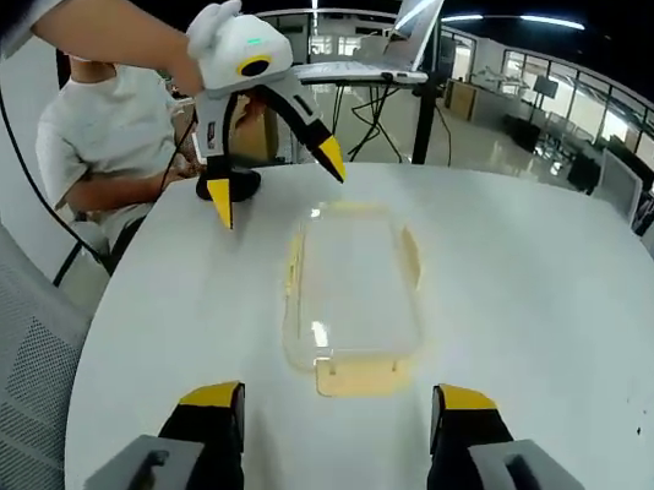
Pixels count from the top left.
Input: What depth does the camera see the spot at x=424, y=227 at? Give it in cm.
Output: 27.8cm.
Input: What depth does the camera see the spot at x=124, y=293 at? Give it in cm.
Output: 20.8cm.
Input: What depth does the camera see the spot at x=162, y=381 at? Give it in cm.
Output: 14.7cm.
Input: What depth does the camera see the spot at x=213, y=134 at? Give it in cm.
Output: 20.6cm.
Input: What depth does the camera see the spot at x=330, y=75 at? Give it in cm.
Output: 34.7cm.
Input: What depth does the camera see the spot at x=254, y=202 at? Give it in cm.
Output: 31.6cm.
